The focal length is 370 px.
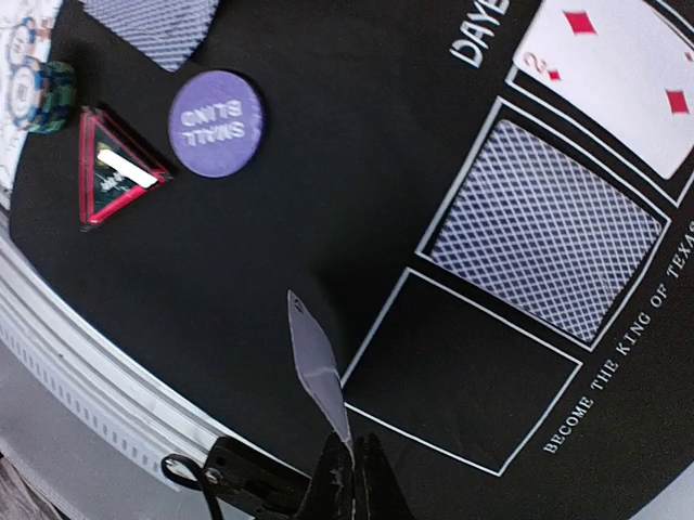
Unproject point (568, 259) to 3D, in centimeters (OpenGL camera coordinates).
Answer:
(9.0, 0.0, -13.3)

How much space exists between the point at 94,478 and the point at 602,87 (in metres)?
0.43

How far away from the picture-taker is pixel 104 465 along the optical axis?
24.7 centimetres

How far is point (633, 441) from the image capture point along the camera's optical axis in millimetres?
145

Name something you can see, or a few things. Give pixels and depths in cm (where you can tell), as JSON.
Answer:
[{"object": "single card", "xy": [319, 363]}, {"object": "empty printed box", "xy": [465, 379], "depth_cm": 15.5}]

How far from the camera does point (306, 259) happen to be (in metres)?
0.15

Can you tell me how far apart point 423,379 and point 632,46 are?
0.17 meters

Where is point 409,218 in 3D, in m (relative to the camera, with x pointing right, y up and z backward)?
(0.023, 0.015, -0.141)

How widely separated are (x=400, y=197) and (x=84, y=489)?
34.2cm

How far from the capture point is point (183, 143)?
0.15 meters

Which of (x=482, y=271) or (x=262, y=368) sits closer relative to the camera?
(x=482, y=271)

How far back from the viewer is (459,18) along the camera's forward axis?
4.48 inches

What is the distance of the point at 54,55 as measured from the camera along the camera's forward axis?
14.8cm

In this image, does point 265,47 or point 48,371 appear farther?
point 48,371

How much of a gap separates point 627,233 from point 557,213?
0.112 ft

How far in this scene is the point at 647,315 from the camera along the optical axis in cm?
13.0

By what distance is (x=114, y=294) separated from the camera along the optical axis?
179 millimetres

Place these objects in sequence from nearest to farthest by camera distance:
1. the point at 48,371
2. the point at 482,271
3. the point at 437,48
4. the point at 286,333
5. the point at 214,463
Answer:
the point at 437,48 → the point at 482,271 → the point at 286,333 → the point at 214,463 → the point at 48,371
